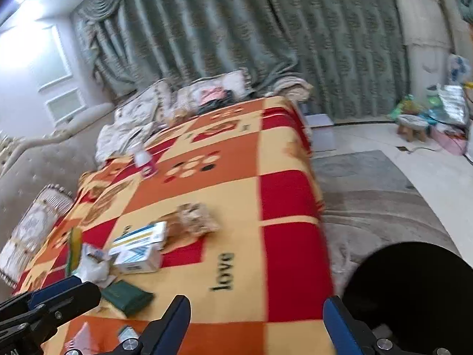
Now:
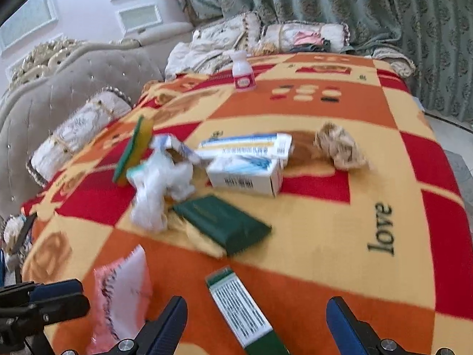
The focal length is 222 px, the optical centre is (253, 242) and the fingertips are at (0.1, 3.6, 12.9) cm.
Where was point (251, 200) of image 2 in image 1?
[144, 277]
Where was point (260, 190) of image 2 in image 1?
[146, 269]
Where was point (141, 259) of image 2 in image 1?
[87, 330]
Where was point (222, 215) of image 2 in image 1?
[123, 293]
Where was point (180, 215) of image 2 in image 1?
[103, 297]
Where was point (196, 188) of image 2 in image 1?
[115, 276]
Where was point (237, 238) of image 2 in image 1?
[130, 305]
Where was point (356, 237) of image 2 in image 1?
[203, 285]
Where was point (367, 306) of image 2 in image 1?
[206, 331]
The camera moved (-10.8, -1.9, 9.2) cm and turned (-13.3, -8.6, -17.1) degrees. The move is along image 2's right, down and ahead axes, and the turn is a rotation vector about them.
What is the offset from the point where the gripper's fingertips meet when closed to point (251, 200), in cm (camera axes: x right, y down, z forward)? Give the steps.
In image 1: (144, 277)
Lens distortion: too large to triangulate
Depth by eye ≈ 21.6 cm
Right of the camera = (x - centre x) * depth / focal length = (251 - 253) * 21.6 / 222 = -0.2 cm
Down from the camera = (y - centre y) * depth / focal length = (200 - 242) * 21.6 / 222 = -4.1 cm
Offset = (right, down, depth) - fingertips = (-0.2, -4.1, 21.6) - (0.1, 3.6, 12.9) = (-0.3, -7.7, 8.7) cm
Between the fingers? no
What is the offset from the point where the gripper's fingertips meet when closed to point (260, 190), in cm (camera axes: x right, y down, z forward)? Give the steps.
In image 1: (146, 269)
Lens distortion: too large to triangulate
Depth by eye ≈ 21.0 cm
Right of the camera = (x - centre x) * depth / focal length = (260 - 253) * 21.0 / 222 = 0.7 cm
Down from the camera = (y - centre y) * depth / focal length = (190 - 242) * 21.0 / 222 = -4.9 cm
Offset = (right, down, depth) - fingertips = (0.7, -4.9, 21.0) - (0.1, 3.6, 12.9) = (0.6, -8.5, 8.1) cm
Between the fingers? no
